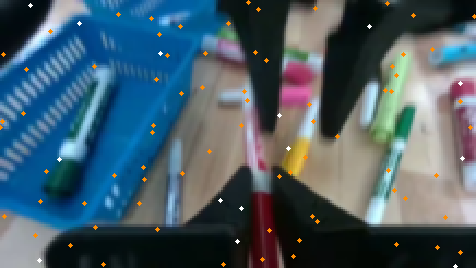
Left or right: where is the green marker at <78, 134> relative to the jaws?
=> The green marker at <78, 134> lies to the gripper's left.
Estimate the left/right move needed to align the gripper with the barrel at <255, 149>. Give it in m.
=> The left/right displacement of the barrel at <255, 149> relative to the tool tip is 0.003 m left.
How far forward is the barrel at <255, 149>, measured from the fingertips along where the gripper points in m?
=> The axial distance from the jaws to the barrel at <255, 149> is 0.008 m.
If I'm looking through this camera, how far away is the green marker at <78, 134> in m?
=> The z-distance from the camera to the green marker at <78, 134> is 0.179 m.
